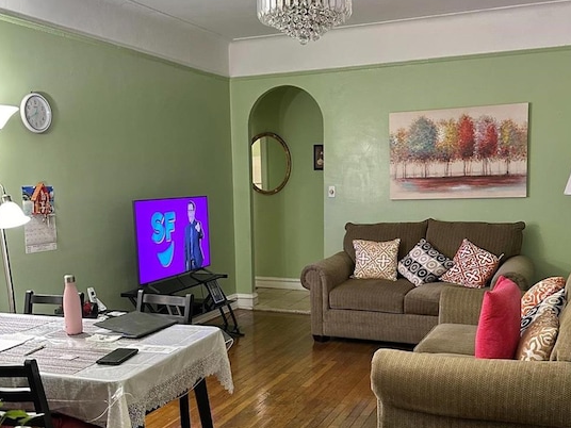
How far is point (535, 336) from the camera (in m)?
2.789
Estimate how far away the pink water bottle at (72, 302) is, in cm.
292.2
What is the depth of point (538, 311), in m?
3.328
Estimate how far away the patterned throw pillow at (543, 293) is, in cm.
360.9
